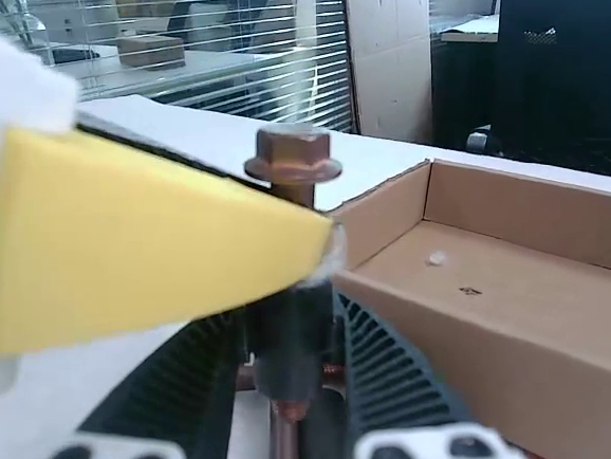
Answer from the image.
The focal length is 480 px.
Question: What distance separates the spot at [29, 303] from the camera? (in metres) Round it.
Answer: 0.06m

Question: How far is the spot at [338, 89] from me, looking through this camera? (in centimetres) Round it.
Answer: 114cm

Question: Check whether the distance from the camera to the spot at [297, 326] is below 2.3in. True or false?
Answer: false

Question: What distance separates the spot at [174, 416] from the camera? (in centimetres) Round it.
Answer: 8cm

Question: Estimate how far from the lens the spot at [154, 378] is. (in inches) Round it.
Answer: 4in

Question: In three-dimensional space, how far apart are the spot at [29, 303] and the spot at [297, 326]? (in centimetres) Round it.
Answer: 7cm

